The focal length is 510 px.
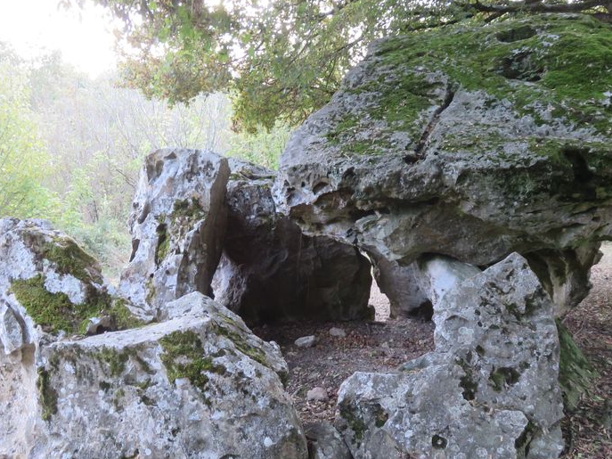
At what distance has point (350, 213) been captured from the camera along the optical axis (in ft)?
14.0

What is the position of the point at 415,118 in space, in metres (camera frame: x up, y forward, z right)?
(0.91, 4.20, 0.90)

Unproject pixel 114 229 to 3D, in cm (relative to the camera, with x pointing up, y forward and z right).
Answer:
(-3, 1747, -653)

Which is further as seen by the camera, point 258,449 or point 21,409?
point 21,409

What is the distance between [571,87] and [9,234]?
4.41 meters

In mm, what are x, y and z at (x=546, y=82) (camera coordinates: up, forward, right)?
(1180, 4106, 1943)

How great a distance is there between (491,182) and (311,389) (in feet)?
8.03

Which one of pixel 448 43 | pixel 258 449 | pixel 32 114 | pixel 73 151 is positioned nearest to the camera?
pixel 258 449

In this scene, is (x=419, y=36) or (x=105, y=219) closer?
(x=419, y=36)

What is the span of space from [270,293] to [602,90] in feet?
14.7

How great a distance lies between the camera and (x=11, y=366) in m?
3.76

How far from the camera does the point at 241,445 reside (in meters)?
2.90

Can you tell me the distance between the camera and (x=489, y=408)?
3.10 metres

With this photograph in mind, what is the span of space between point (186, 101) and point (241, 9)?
197 centimetres

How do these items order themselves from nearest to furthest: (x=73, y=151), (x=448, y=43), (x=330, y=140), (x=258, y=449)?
(x=258, y=449) < (x=330, y=140) < (x=448, y=43) < (x=73, y=151)

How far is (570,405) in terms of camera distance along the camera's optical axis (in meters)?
3.56

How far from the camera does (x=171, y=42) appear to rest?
22.9 feet

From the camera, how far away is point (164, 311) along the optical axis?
389 centimetres

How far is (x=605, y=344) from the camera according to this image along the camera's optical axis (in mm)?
5026

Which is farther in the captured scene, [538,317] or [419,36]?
[419,36]

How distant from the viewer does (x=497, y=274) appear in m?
3.58

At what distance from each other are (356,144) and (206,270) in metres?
2.38

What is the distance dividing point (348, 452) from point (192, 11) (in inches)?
166
